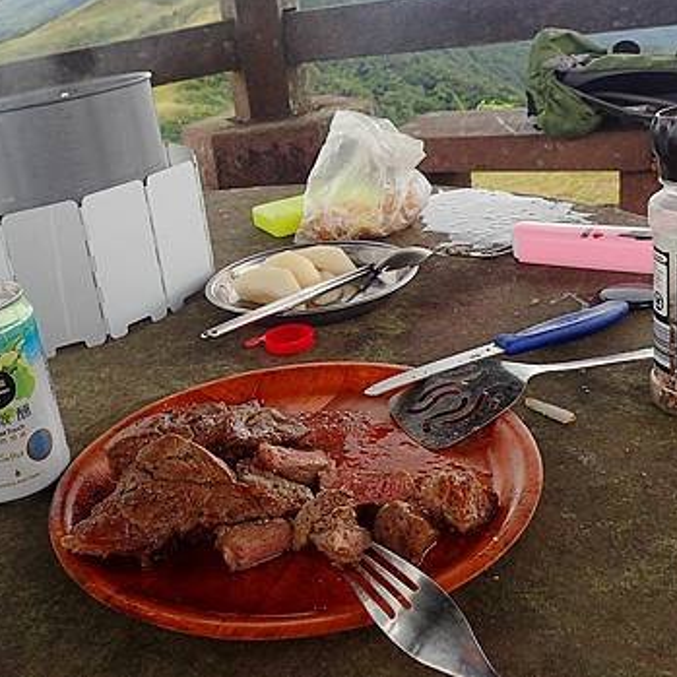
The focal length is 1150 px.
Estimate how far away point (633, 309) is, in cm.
74.7
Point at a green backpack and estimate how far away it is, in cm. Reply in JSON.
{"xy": [639, 80], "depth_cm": 144.6}
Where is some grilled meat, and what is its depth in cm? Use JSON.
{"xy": [175, 501], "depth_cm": 54.6}
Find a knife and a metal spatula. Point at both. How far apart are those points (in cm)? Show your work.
Knife: pixel (515, 342), depth ≈ 69.6 cm
Metal spatula: pixel (476, 396), depth ≈ 63.0 cm
Gap across the image ≈ 4.8 cm
Depth gap = 69.6 - 63.0 = 6.6 cm
Total distance = √(gap across the image² + depth gap²) = √(4.8² + 6.6²) = 8.2 cm
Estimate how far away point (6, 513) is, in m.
0.632
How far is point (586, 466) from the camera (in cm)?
59.2
